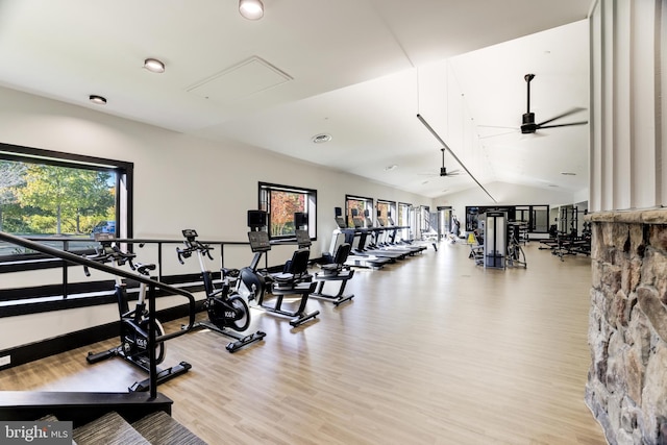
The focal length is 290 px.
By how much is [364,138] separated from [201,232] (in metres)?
4.26

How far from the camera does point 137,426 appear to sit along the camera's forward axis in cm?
183

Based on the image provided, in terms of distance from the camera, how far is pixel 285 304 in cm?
498

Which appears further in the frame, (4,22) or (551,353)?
(551,353)

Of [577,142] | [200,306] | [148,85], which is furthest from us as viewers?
[577,142]

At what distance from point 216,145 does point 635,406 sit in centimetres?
613

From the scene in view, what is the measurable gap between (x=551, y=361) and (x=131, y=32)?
189 inches

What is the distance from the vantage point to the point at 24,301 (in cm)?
313

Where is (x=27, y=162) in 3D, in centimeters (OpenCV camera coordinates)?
(-368, -73, 347)

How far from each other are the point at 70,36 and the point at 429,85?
4851 millimetres

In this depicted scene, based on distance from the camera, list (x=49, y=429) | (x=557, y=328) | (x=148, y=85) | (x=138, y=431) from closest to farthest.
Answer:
(x=49, y=429) → (x=138, y=431) → (x=148, y=85) → (x=557, y=328)

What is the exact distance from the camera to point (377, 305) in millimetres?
4918

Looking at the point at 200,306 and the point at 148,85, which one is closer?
the point at 148,85

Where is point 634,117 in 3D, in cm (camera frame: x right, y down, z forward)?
(167, -59, 161)

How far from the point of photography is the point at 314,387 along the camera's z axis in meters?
2.51

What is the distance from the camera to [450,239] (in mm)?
19031

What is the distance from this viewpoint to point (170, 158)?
473 cm

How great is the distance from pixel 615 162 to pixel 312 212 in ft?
23.2

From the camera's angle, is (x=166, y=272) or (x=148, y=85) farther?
(x=166, y=272)

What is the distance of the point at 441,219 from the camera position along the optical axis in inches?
835

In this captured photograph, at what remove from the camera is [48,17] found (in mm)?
2055

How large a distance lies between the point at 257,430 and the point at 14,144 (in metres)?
4.04

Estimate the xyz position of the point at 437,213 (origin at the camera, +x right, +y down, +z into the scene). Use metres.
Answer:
(7.46, -0.67, 20.73)
